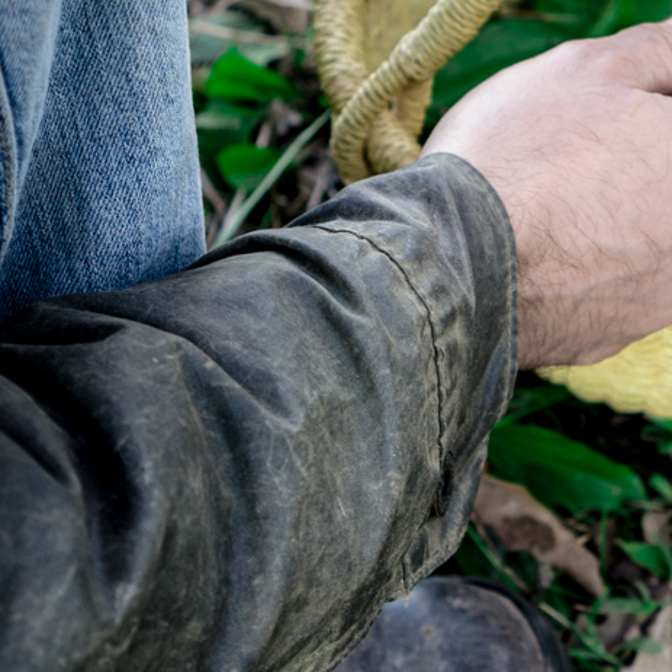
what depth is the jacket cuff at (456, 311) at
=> Around 38.4 centimetres.
